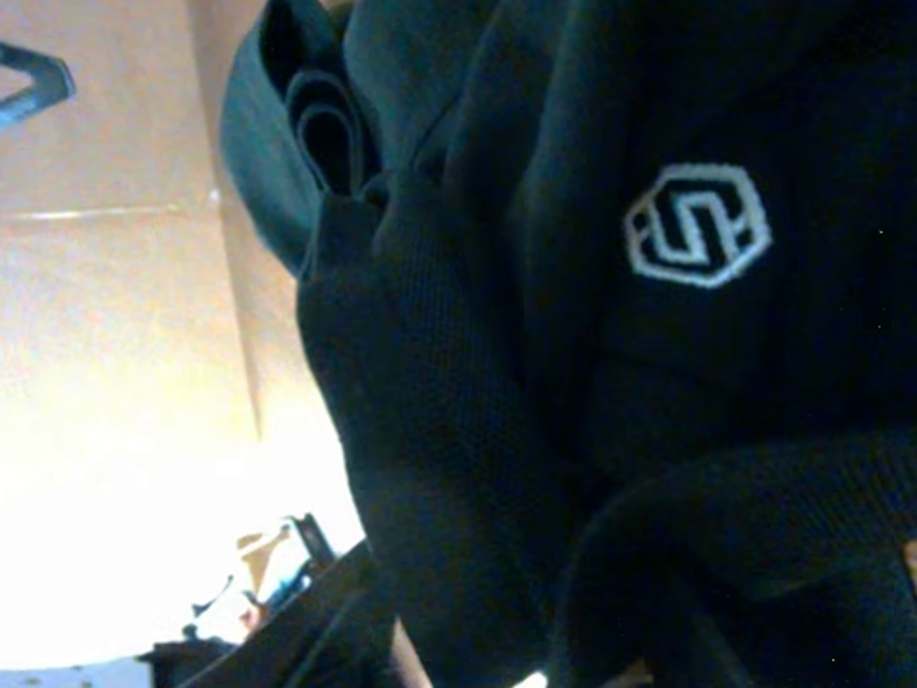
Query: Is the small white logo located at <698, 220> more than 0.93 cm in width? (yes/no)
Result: yes
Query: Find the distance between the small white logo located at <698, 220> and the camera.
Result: The depth is 87 mm.
